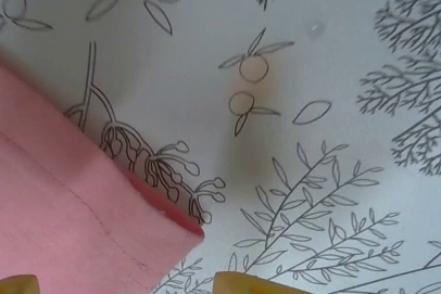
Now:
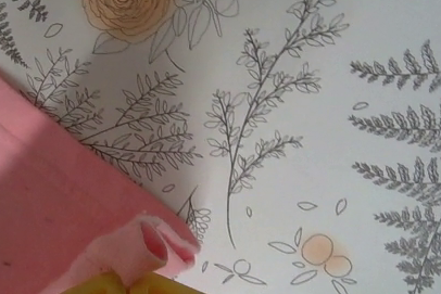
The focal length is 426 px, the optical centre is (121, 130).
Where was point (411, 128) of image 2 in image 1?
out of view
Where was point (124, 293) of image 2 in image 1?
on the gripper
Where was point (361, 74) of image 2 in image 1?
out of view
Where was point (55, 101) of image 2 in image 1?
out of view
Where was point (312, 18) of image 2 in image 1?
out of view
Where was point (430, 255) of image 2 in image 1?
out of view
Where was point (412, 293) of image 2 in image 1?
[263, 1]
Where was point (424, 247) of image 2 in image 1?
out of view
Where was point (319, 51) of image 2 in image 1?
out of view
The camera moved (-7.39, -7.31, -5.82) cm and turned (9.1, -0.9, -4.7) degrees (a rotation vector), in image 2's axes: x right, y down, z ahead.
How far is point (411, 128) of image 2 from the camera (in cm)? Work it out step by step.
Same point in image 1: out of view, so can't triangulate
Depth by eye ~ 15.4 cm
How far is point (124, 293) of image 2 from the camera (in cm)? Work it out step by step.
Same point in image 1: it moves with the camera, so can't triangulate
Depth by eye ~ 8.0 cm
